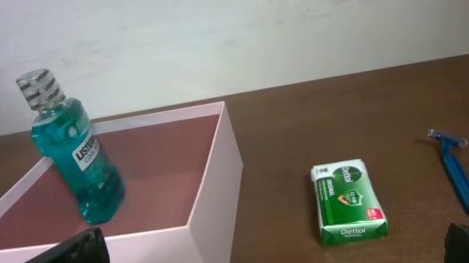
If this photo were flipped vertically, which side would the bottle near [63, 136] be on, right or left?
Answer:
Left.
Measuring how far the green Dettol soap bar near [351, 215] is from the bottle near [63, 136], with the tape's end hooked on the green Dettol soap bar near [351, 215], which way does the tape run across the photo: right or left?
Answer:
Left.
If the robot must leave behind whichever item appears nearer the bottom of the photo, which of the bottle near [63, 136] or the green Dettol soap bar near [351, 215] does it take?
Answer:
The bottle.
Is the green Dettol soap bar near [351, 215] closest to the right or left edge of the photo?
Answer:
Right.
